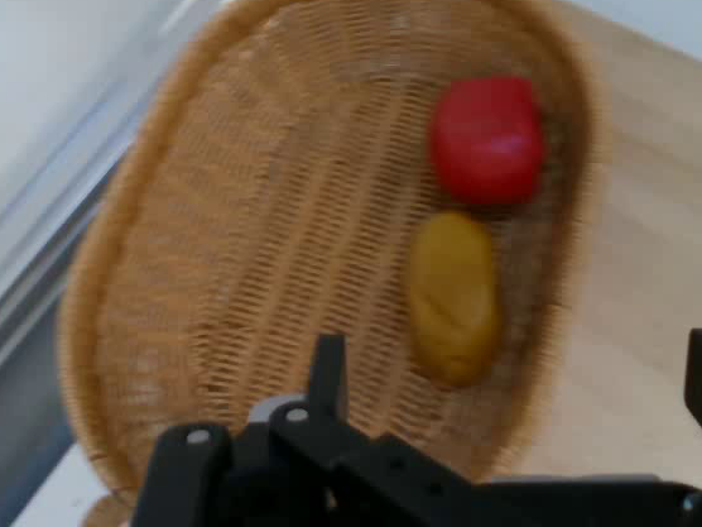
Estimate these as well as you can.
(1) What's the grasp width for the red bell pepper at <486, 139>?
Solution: I'd say 6.3 centimeters.
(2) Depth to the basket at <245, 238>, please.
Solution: Roughly 49.0 centimeters from the viewpoint.
